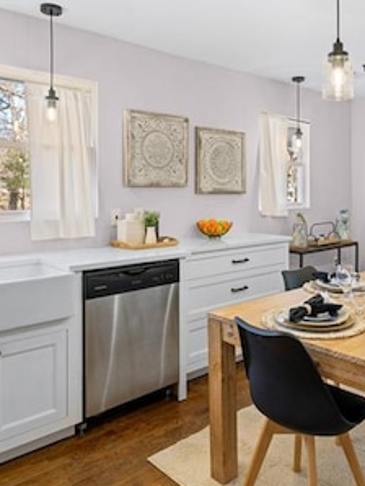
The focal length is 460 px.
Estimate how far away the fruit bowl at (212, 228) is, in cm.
372.5
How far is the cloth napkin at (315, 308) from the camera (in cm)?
195.2
